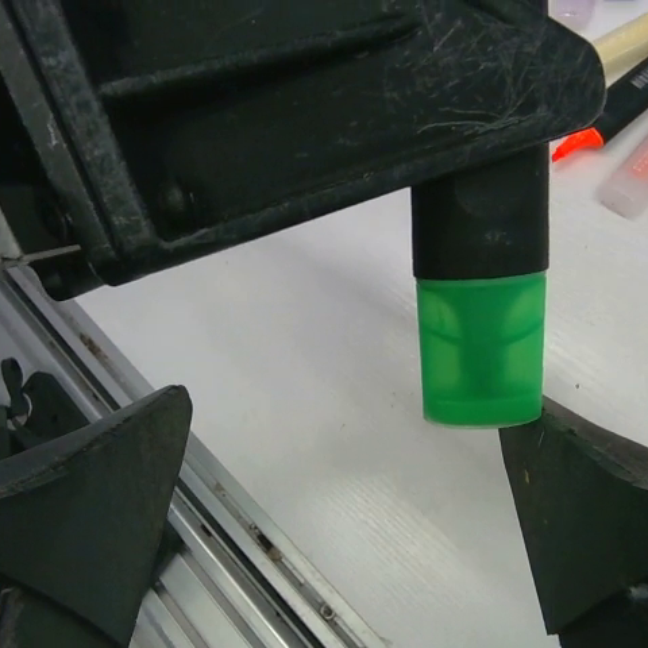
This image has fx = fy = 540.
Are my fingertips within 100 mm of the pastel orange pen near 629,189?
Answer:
No.
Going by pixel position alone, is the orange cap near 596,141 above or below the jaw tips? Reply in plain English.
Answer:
The orange cap near 596,141 appears above the jaw tips in the photo.
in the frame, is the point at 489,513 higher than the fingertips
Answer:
No.
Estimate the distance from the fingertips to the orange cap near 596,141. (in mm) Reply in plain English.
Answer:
That's about 257 mm.
